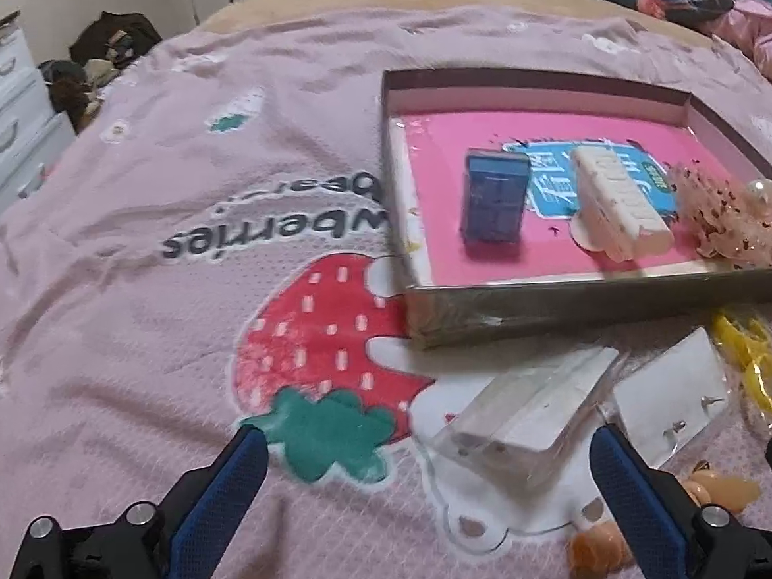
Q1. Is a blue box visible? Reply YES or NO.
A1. YES.

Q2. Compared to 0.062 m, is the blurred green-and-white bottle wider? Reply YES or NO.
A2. Not in frame.

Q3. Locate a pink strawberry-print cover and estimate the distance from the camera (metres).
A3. 163,295, 0.190 m

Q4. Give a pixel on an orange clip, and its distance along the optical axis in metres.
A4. 597,549, 0.112 m

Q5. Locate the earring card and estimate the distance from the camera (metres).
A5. 670,388, 0.141 m

